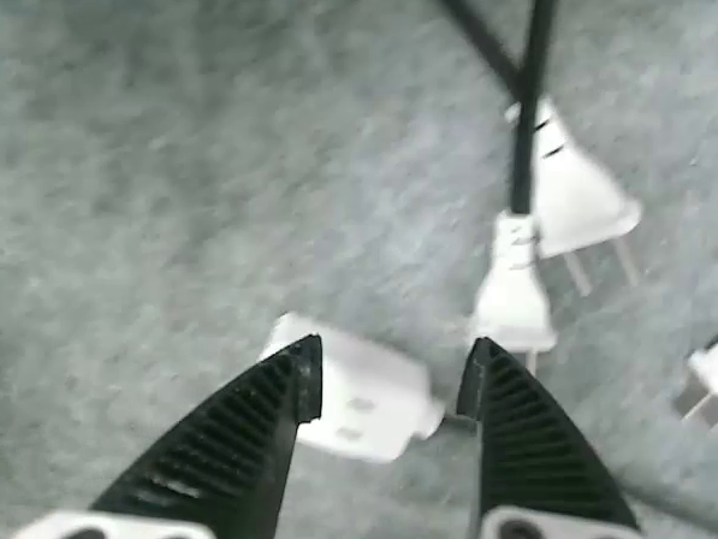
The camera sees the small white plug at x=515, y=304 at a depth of 6.5 in.
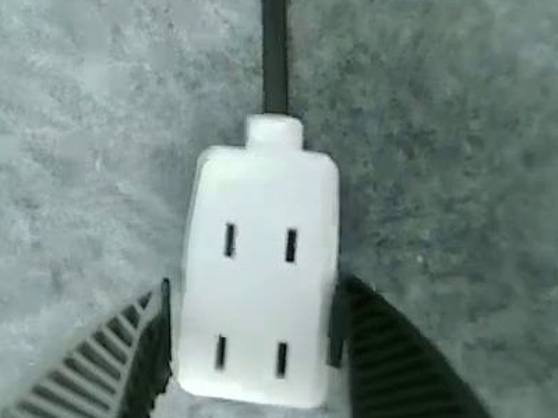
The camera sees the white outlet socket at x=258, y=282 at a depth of 4.7 in.
